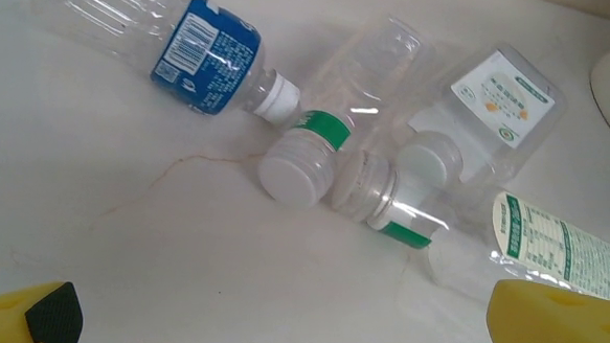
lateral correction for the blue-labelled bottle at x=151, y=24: left
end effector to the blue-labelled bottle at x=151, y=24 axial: 15.4cm
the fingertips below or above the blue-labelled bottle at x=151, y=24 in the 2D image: below
